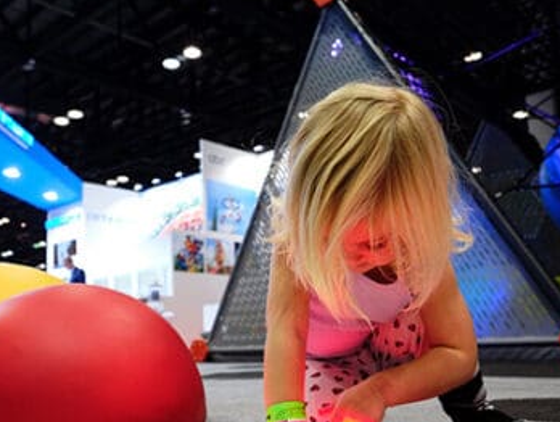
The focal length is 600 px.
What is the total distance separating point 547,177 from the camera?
4.14 metres

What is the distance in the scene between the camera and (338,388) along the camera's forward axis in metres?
1.31

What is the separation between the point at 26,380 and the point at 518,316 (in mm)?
2184

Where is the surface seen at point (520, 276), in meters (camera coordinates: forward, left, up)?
(2.74, -1.08, -0.30)

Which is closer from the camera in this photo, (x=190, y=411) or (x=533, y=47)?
(x=190, y=411)

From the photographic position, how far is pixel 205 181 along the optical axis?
7.27m

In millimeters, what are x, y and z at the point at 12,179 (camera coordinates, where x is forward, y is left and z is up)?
(9244, 4156, 467)

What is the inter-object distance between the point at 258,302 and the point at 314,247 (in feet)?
7.91

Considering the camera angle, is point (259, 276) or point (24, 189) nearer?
point (259, 276)

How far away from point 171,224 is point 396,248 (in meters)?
7.29

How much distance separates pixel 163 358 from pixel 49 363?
0.28 metres

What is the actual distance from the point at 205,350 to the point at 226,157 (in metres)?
4.40

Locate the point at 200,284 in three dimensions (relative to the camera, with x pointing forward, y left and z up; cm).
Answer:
(736, 99, -92)

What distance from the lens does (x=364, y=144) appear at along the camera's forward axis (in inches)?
38.4

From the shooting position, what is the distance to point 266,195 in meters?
2.99

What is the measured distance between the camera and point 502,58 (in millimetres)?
5994

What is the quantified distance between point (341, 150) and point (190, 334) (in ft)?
20.9

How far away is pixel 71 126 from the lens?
12641 mm

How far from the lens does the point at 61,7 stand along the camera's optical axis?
8.54 m

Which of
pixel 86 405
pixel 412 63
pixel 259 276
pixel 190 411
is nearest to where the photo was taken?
pixel 86 405

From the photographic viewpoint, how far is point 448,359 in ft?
3.75

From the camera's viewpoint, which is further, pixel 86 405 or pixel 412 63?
pixel 412 63

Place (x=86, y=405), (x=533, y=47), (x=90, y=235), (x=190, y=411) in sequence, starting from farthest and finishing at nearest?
(x=90, y=235) → (x=533, y=47) → (x=190, y=411) → (x=86, y=405)
